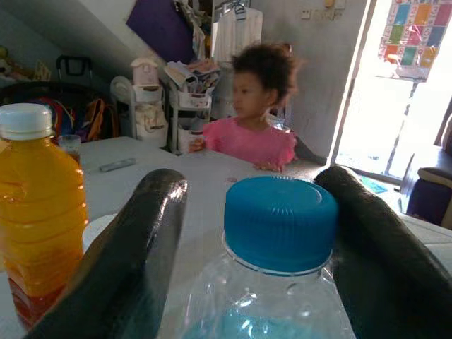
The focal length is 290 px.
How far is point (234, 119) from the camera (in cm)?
111.9
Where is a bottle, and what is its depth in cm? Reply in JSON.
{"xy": [269, 231], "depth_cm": 7.1}
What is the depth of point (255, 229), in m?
0.072
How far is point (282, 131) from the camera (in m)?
1.098
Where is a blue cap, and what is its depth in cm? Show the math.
Pixel: (281, 219)
Edges: (224, 217), (334, 231)
Span in the image = √((334 - 224)² + (231 - 217)²) = 111 px
True span ≈ 2.9 cm
Distance from the camera = focal length × true span / span in the image = 290 × 2.9 / 111 = 7.6 cm
